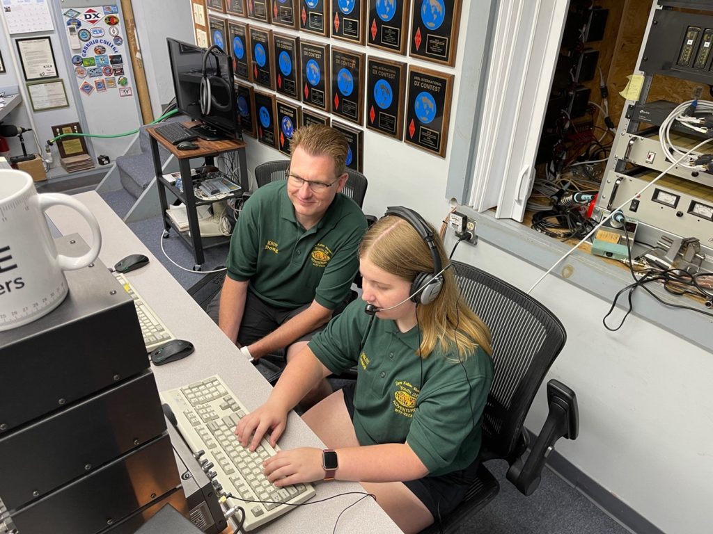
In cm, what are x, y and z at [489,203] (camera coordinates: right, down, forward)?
(49, -23, 187)

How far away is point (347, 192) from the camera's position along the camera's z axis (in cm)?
204

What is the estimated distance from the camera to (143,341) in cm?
64

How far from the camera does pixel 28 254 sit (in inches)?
21.3

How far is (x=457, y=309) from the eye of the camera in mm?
1146

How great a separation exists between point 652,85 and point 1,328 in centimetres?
190

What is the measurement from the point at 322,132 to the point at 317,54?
0.92m

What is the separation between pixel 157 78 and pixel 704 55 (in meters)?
3.83

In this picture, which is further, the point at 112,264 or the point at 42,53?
the point at 42,53

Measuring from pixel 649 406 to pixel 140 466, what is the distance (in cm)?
147

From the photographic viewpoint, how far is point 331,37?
7.33 feet

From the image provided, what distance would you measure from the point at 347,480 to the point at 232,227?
240cm

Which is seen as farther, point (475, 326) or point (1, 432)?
point (475, 326)

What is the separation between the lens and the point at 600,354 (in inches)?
64.4

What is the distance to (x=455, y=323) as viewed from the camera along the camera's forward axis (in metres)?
1.13

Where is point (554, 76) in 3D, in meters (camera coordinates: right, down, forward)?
(0.70, -0.67, 1.80)

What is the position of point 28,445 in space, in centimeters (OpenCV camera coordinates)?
(-38, 21, 59)

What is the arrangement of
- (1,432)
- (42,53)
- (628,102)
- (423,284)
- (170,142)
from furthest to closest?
(42,53) → (170,142) → (628,102) → (423,284) → (1,432)

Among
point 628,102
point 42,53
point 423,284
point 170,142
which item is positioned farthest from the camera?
point 42,53

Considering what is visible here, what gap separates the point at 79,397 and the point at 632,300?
4.68ft

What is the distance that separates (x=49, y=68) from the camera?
12.9ft

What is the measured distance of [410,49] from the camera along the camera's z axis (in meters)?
1.89

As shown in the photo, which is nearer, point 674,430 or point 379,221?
point 379,221
